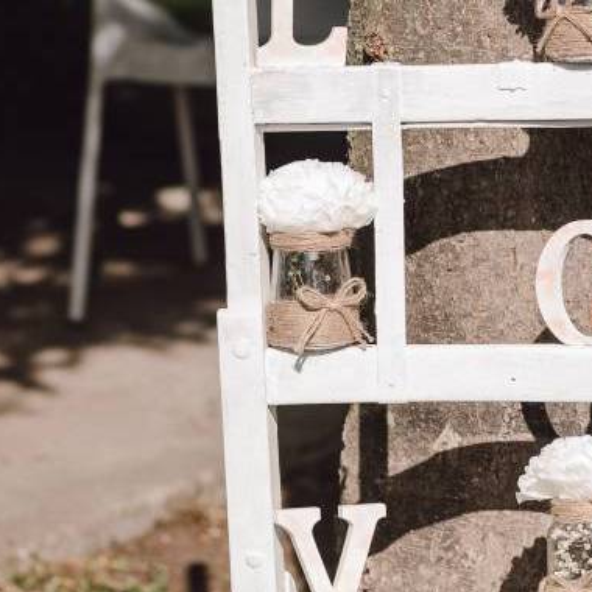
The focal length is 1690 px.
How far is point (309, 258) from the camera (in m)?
2.500
